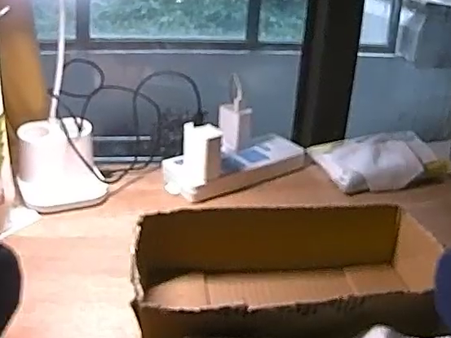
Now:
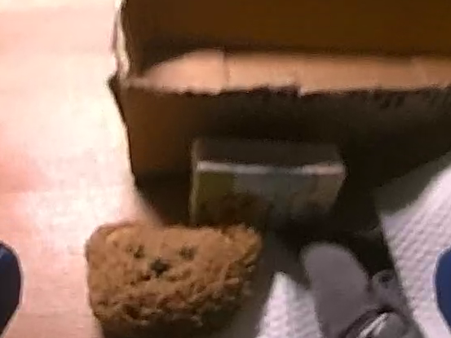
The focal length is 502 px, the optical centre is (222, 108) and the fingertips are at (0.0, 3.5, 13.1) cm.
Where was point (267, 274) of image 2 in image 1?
out of view
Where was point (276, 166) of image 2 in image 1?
out of view
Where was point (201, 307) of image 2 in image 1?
out of view
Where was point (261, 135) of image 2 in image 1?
[225, 334]
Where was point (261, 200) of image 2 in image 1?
out of view
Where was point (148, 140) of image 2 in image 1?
out of view
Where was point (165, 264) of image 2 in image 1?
out of view
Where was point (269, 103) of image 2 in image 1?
[229, 316]
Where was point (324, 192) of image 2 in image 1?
out of view
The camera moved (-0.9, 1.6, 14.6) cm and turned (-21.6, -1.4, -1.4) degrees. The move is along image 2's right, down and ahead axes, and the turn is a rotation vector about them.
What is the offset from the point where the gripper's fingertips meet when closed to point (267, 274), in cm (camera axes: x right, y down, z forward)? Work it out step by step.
In image 1: out of view, so can't triangulate
Depth by eye ≈ 20.7 cm
Right of the camera ≈ 1.9 cm
Down from the camera ≈ 7.2 cm
From the fingertips = (right, down, depth) − fingertips = (1.9, 7.2, 20.7) − (0.0, 3.5, 13.1) = (1.9, 3.7, 7.6) cm
Between the fingers? no
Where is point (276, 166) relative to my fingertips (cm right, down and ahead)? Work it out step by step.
In image 1: out of view, so can't triangulate
Depth by eye ≈ 21.2 cm
Right of the camera = (x − centre x) × depth / focal length = (276 − 222) × 21.2 / 502 = 2.3 cm
Down from the camera = (y − centre y) × depth / focal length = (166 − 108) × 21.2 / 502 = 2.4 cm
From the fingertips = (right, down, depth) − fingertips = (2.3, 2.4, 21.2) − (0.0, 3.5, 13.1) = (2.3, -1.1, 8.1) cm
Between the fingers? no
